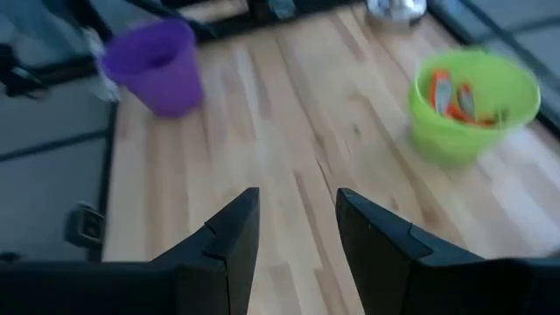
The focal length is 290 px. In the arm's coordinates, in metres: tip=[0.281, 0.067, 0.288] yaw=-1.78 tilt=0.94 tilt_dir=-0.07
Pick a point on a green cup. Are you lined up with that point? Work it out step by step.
Green cup: at (450, 141)
Going straight down, the gripper lands at: (329, 298)
Offset right in the image ≈ 0.175 m
Offset up in the image ≈ 0.177 m
Image right, in the arm's axes = (cos(yaw), sin(yaw)) = (cos(-1.78), sin(-1.78)) = (-0.208, -0.978)
Image up, in the arm's axes = (-sin(yaw), cos(yaw)) = (0.978, -0.208)
Move = offset right × image right + offset up × image up = 0.175 × (-0.208, -0.978) + 0.177 × (0.978, -0.208) = (0.137, -0.208) m
Goal = tip + move = (0.281, 0.067) + (0.137, -0.208) = (0.418, -0.141) m
Distance to move = √(0.137² + (-0.208)²) = 0.249 m
Lined up (within 0.02 m)? 0.249 ≥ 0.02, so no
